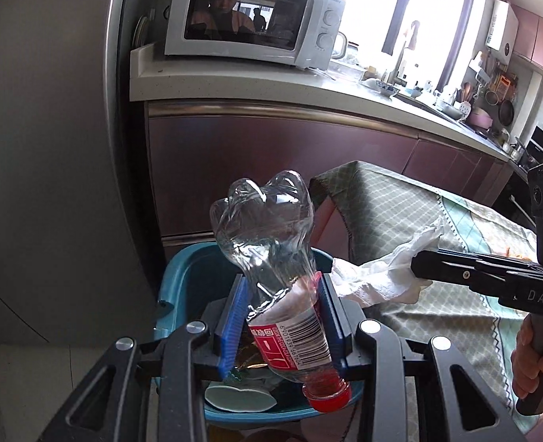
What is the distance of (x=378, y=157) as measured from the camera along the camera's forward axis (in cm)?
62.6

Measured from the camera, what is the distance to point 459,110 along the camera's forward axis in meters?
1.159

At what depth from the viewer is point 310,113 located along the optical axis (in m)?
0.467

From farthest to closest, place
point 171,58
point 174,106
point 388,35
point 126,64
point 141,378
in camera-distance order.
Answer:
point 388,35
point 171,58
point 174,106
point 126,64
point 141,378

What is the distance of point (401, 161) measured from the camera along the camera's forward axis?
67.5 centimetres

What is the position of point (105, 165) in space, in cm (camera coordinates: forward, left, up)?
(29.4, 24.5, 8.0)

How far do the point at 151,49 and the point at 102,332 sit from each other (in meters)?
0.791

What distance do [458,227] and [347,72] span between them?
0.652m

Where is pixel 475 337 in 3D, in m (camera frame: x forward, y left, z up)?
(0.172, -0.218, -0.128)

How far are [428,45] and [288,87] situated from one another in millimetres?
1550

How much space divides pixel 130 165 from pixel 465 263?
1.592 ft

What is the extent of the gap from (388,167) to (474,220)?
14.21 inches

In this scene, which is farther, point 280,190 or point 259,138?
point 259,138

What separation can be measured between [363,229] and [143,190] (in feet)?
1.441

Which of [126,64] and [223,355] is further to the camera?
[126,64]

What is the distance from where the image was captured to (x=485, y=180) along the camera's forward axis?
1184 millimetres

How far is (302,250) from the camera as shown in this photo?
12.0cm

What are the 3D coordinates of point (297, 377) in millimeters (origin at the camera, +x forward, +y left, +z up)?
(114, -14, -86)

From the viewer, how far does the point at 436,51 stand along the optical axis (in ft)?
3.699

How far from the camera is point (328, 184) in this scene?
0.413m

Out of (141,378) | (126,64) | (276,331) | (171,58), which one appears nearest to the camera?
(141,378)

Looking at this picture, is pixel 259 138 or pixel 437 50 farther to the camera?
pixel 437 50

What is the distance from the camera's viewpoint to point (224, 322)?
0.082 m
